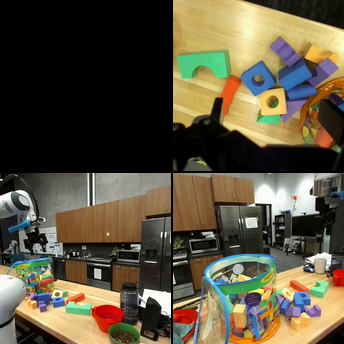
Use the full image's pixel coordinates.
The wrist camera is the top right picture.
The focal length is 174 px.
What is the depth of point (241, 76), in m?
0.510
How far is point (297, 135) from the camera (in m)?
0.588
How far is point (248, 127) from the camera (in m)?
0.617
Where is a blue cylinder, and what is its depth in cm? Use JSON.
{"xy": [301, 91], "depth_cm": 48.8}
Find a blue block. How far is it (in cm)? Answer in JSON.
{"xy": [294, 72], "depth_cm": 43.6}
